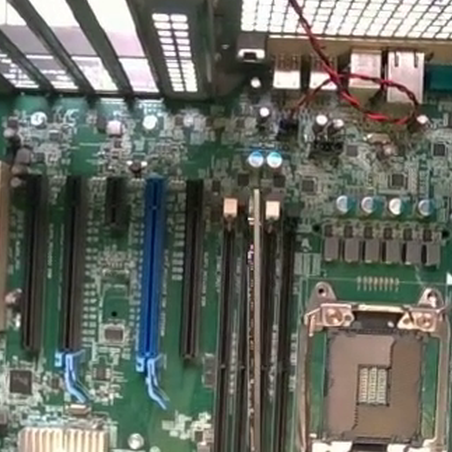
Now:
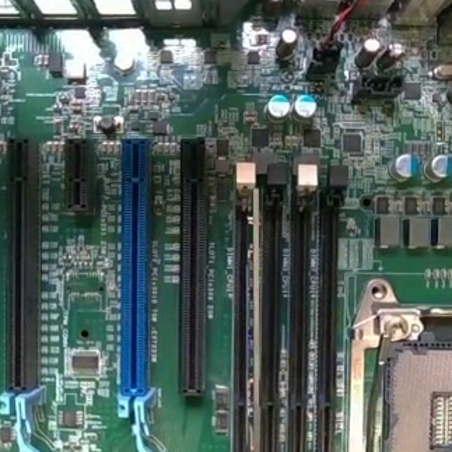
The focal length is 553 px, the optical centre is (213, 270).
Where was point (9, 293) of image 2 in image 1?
[63, 282]
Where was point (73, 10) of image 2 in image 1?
[114, 87]
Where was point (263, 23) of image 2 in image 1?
[248, 99]
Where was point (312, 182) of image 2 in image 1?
[275, 213]
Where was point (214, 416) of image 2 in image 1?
[203, 375]
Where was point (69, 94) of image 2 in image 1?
[109, 145]
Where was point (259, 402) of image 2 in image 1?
[235, 366]
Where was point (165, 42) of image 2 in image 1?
[178, 111]
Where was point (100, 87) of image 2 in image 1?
[131, 140]
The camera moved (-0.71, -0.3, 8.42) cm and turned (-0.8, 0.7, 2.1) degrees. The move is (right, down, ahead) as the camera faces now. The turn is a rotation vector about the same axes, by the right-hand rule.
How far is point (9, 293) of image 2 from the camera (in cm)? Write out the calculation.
Match in image 1: (63, 282)
Lens distortion: small
Corrected for the turn = (63, 282) rotated by (0.8, -0.7, -2.1) degrees = (56, 280)
Disparity in x = 56 - 9 = 47 px
Pixels from centre = 56 - 213 = -157 px
Depth = (focal length · move right - pixels from centre · move ahead) / disparity = (553 · (-0.71) - (-157) · 8.42) / 47 = (-392.63 - (-1321.94)) / 47 = 929.31 / 47 = 19.8 cm
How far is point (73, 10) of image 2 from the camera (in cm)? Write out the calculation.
Match in image 1: (114, 87)
Lens distortion: small
Corrected for the turn = (114, 87) rotated by (0.8, -0.7, -2.1) degrees = (100, 82)
Disparity in y = 82 - 10 = 72 px
Pixels from centre = 82 - 270 = -188 px
Depth = (focal length · move down - pixels from centre · move ahead) / disparity = (553 · (-0.3) - (-188) · 8.42) / 72 = (-165.9 - (-1582.96)) / 72 = 1417.06 / 72 = 19.7 cm
